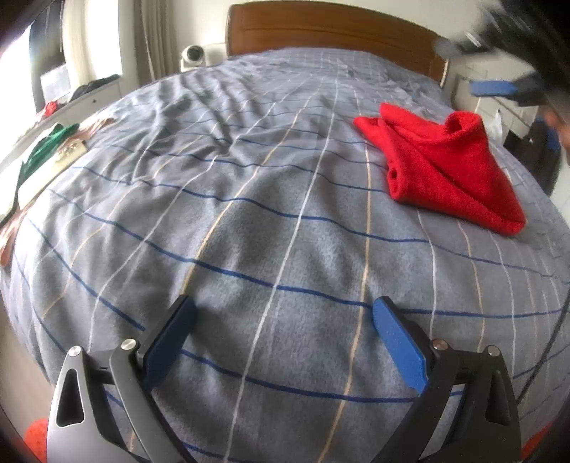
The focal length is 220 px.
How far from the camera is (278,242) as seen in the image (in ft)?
0.39

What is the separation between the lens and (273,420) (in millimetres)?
67

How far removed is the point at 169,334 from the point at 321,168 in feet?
0.50

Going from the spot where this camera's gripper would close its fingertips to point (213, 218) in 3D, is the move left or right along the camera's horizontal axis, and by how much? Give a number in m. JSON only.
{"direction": "left", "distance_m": 0.041}

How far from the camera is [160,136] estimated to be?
0.21 metres

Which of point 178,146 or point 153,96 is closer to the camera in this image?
point 178,146

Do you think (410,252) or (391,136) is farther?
(391,136)

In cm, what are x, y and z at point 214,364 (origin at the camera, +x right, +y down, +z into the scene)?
(-2.9, 5.5, 7.8)

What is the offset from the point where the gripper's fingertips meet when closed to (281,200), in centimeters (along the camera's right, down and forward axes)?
(-0.1, -5.7, 0.7)

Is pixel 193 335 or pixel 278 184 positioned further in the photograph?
pixel 278 184

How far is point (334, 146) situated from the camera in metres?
0.20

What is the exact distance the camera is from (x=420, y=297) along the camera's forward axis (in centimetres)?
9.8

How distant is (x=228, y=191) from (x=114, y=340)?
115 mm

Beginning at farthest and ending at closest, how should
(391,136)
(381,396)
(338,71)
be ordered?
(338,71), (391,136), (381,396)

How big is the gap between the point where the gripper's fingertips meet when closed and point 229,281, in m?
0.04

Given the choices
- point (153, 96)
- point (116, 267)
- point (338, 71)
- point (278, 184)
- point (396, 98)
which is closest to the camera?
point (116, 267)

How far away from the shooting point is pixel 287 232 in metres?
0.12

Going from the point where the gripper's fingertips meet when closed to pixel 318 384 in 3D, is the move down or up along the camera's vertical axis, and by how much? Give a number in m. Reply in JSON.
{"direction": "down", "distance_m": 0.028}

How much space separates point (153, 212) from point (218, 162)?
0.07 meters

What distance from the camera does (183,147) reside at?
0.616 feet

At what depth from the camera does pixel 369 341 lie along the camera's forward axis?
8.6 centimetres

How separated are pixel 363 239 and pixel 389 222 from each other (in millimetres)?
28

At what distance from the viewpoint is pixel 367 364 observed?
0.260ft

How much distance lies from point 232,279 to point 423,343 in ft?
0.29

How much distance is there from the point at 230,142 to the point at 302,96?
0.22 meters

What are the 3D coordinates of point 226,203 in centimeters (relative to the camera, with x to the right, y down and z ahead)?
(-3.5, -2.0, 13.2)

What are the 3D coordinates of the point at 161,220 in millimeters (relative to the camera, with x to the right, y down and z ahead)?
(-78, -9, 125)
